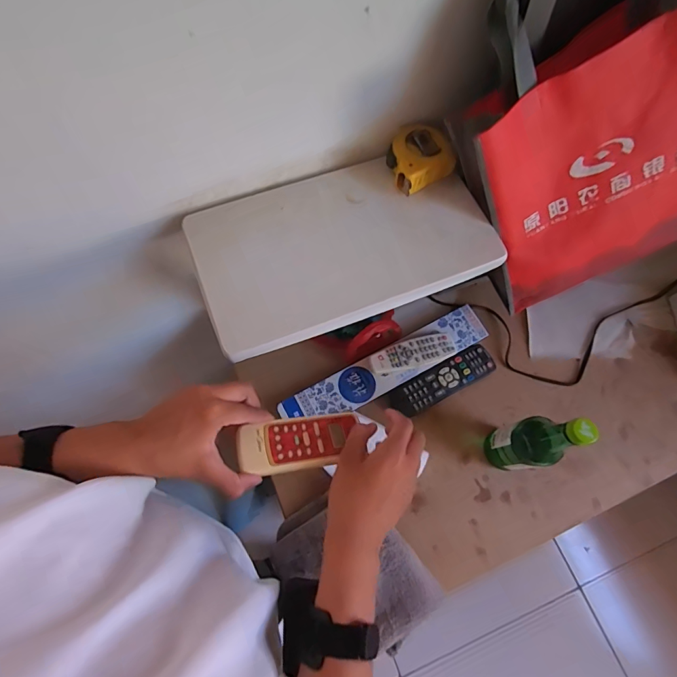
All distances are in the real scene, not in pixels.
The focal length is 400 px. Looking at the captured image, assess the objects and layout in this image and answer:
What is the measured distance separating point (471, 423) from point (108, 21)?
619 millimetres

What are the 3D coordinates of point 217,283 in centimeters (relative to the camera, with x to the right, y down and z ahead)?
(-13.4, -6.1, 44.0)

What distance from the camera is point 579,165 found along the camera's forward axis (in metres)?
0.45

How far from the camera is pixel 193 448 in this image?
34.4 cm

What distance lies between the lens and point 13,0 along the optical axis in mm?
190

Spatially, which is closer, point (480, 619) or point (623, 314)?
point (623, 314)

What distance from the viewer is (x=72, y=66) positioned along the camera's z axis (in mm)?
250

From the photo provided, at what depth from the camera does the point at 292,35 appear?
0.32 meters

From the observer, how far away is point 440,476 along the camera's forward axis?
60.5 cm

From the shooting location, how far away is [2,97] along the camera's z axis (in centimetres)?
26.3

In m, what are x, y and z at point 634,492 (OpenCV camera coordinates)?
(0.453, 0.236, 0.607)

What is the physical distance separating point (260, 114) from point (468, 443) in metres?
0.53

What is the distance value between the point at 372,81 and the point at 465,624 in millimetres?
1403

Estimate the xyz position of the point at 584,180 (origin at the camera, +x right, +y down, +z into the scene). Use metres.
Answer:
(0.287, -0.184, 0.461)

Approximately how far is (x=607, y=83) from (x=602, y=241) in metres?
0.20

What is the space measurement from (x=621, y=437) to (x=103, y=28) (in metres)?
0.78

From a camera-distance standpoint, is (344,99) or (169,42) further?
(344,99)

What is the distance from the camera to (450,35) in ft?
1.34

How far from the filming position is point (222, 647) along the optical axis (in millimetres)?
233

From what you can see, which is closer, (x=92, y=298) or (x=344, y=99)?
(x=344, y=99)

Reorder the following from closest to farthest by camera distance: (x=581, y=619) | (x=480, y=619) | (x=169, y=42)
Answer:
(x=169, y=42)
(x=480, y=619)
(x=581, y=619)

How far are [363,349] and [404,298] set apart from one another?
0.23 meters

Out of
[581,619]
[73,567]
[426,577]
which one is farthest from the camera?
[581,619]
